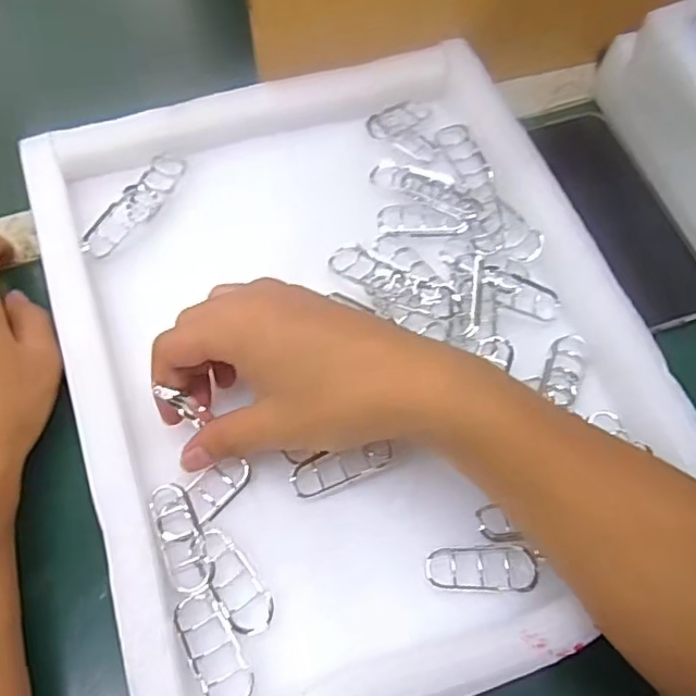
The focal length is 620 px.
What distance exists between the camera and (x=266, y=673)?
0.26 meters

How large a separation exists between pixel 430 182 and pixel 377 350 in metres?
0.17

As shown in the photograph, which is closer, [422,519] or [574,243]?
[422,519]

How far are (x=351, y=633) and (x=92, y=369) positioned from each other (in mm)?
177

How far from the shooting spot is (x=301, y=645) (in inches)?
10.56

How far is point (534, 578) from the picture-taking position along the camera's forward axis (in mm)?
283

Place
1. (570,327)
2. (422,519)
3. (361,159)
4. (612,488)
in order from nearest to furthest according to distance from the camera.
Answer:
1. (612,488)
2. (422,519)
3. (570,327)
4. (361,159)

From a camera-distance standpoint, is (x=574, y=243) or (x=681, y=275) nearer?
(x=574, y=243)

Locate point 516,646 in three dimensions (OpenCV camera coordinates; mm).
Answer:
(70, 124, 251)

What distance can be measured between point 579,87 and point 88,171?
0.34 meters

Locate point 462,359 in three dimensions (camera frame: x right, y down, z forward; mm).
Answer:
(50, 5, 272)

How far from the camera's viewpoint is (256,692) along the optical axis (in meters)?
0.26

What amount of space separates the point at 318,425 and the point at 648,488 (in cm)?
13.3

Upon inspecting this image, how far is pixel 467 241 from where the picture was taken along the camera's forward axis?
1.208ft

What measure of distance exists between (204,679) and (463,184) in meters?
0.30

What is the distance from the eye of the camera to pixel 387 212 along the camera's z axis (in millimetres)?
380

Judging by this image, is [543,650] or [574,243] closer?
[543,650]

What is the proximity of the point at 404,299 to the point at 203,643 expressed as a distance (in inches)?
7.88

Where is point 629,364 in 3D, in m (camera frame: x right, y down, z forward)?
(0.146, 0.009, 0.326)

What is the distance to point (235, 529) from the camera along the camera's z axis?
0.957ft

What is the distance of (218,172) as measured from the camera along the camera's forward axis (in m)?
0.40

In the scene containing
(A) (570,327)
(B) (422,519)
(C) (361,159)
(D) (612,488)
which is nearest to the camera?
(D) (612,488)

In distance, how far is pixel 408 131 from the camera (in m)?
0.41
